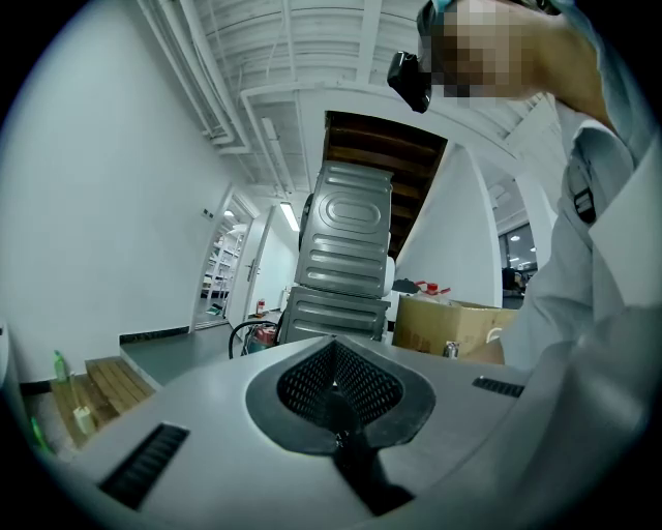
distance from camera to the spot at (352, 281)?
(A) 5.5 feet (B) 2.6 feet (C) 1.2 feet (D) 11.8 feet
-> B
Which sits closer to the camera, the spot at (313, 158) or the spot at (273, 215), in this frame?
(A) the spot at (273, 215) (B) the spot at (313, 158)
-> B
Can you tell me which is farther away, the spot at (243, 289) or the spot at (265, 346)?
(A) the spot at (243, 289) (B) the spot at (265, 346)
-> A
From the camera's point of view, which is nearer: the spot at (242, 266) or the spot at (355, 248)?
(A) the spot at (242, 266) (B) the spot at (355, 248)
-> B
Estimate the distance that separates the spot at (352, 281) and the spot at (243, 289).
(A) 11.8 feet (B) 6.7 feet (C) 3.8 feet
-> B
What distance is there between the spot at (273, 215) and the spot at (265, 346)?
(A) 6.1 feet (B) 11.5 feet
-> A
